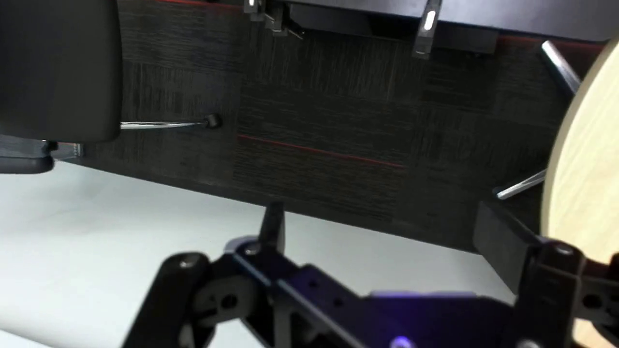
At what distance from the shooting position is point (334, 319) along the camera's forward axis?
79 mm

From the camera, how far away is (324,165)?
1.25m

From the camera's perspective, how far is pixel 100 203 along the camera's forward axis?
3.651 ft

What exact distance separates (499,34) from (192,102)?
3.444 feet

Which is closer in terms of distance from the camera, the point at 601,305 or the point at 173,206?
the point at 601,305

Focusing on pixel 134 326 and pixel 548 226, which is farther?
pixel 548 226

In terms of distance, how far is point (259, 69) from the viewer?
123.9cm

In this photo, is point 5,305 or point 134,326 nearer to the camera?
point 134,326

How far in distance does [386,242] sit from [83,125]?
0.89m

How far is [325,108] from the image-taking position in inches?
47.73

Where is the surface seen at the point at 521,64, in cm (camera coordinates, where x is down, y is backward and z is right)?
(-32.9, -105.3, 62.0)

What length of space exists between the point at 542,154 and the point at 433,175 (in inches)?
12.63

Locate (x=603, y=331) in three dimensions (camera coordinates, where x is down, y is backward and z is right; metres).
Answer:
(0.050, -0.114, 0.093)

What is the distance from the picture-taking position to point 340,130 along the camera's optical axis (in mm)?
1216

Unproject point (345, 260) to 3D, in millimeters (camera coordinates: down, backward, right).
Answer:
(225, -934, 87)

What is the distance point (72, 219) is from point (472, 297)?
3.726 feet

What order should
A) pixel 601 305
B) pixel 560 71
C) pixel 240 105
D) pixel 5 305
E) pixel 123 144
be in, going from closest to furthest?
pixel 601 305 → pixel 5 305 → pixel 560 71 → pixel 240 105 → pixel 123 144

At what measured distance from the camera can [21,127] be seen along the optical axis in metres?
0.89

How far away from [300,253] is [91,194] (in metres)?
0.76

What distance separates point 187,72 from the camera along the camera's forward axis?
130.6cm

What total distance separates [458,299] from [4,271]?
3.028 feet

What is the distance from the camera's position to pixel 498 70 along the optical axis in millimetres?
1069

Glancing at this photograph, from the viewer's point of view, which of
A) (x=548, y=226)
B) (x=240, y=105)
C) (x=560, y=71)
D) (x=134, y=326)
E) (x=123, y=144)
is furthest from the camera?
(x=123, y=144)
